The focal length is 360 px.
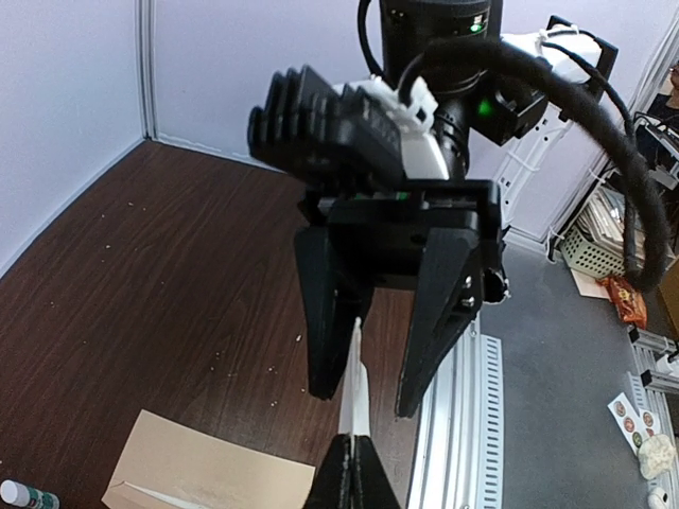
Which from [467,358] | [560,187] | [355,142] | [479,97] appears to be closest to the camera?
[355,142]

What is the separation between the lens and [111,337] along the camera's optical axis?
0.41 m

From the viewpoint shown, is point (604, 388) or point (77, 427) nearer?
point (77, 427)

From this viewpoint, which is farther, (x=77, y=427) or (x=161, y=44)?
(x=161, y=44)

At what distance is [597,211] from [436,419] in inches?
22.49

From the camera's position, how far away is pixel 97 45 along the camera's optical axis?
484mm

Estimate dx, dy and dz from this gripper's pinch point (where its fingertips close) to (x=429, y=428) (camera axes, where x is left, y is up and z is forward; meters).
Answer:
(-0.102, -0.160, 0.331)

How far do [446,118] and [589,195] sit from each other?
65.5 cm

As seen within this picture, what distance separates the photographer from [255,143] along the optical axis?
93mm

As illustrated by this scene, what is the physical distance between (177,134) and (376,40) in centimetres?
52.6

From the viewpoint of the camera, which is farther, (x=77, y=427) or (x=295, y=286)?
(x=295, y=286)

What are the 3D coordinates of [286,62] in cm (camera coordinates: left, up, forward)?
(12.2, 39.7, 61.5)

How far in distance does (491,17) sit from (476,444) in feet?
1.53

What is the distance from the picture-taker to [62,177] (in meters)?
0.53

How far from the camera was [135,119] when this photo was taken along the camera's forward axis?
2.294ft

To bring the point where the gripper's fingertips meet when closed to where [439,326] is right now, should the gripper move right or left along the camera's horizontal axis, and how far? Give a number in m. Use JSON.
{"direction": "right", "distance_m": 0.035}

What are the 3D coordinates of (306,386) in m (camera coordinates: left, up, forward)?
(0.055, -0.154, 0.433)

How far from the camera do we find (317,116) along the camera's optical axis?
83mm

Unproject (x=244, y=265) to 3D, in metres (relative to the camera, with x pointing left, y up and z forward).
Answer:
(0.164, -0.001, 0.543)

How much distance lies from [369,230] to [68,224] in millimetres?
635

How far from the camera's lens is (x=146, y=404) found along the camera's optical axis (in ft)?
1.19

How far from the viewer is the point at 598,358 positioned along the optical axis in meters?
0.56

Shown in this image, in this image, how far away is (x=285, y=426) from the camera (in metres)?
0.39

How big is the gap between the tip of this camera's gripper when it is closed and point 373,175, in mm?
84

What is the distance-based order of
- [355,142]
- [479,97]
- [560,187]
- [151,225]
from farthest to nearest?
[560,187], [151,225], [479,97], [355,142]

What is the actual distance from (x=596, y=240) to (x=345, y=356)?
69.5cm

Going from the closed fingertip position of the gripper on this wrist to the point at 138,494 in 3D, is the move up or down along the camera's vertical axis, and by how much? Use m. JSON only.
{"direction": "down", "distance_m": 0.198}
